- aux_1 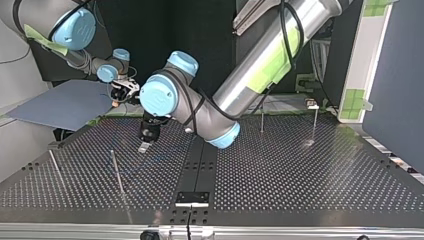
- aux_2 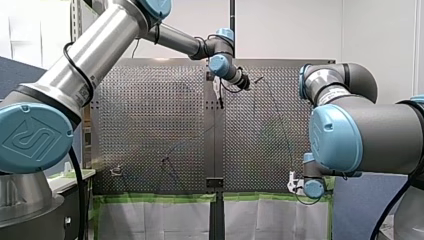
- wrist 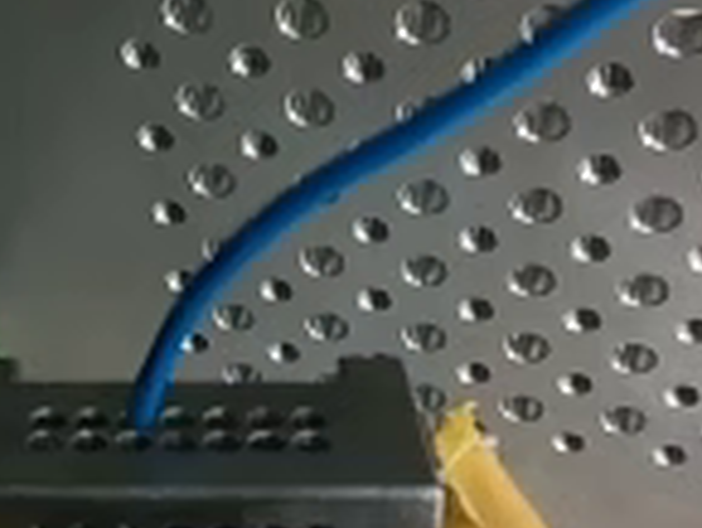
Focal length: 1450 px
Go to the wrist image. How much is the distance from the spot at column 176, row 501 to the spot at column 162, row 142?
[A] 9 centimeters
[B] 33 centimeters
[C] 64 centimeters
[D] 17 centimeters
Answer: D
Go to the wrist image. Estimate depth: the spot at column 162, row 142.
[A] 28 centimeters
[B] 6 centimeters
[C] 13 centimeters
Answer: A
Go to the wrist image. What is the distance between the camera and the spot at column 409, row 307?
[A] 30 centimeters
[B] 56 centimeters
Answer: A
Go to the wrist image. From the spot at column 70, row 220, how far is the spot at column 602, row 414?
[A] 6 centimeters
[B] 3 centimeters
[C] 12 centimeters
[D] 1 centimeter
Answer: C
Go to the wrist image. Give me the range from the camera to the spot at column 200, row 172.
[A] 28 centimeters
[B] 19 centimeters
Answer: A
